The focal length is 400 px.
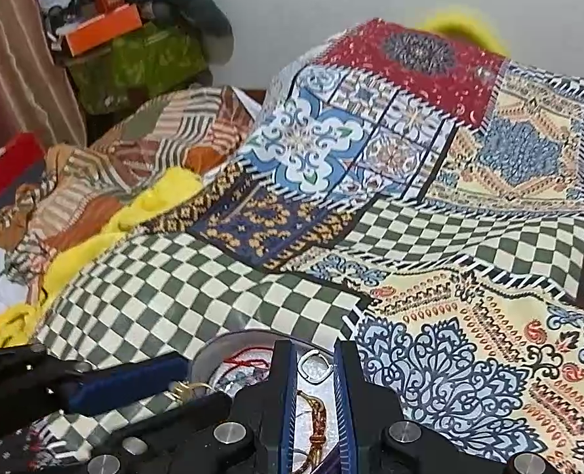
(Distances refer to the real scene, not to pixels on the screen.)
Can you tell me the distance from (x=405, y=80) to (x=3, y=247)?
2.584ft

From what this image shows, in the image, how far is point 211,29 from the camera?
147.9cm

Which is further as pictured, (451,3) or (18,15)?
(18,15)

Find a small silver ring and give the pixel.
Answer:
(316, 365)

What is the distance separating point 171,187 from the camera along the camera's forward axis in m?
0.540

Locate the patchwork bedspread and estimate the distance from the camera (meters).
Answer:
[517, 280], 0.250 meters

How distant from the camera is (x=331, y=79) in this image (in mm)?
483

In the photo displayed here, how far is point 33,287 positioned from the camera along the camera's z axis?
0.602m

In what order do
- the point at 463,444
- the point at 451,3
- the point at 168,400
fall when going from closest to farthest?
the point at 463,444 → the point at 168,400 → the point at 451,3

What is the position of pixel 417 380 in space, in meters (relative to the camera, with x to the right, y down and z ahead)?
(0.070, 0.080, 0.209)

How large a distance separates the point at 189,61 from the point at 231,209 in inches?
54.77

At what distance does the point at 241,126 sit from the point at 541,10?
945 millimetres

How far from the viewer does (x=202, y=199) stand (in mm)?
384

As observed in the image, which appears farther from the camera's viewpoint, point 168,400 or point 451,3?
point 451,3

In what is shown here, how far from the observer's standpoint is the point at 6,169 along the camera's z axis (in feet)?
3.110

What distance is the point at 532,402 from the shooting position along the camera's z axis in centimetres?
17.9

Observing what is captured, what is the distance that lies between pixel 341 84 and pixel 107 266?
345mm

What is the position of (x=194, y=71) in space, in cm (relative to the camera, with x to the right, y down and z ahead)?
(-41.2, -70.3, 158.4)

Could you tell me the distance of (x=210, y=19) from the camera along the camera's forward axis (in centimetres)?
142.3
